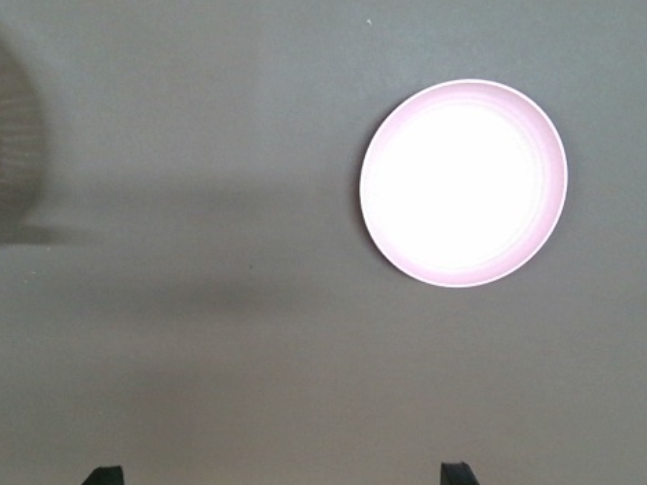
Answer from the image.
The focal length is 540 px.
Q: To centre the pink plate near (463, 172) in view, should the wrist camera pan right or left?
A: right
Q: If you cut the photo in half but wanted to keep the pink plate near (463, 172), which half would you throw away, left or right?
A: left
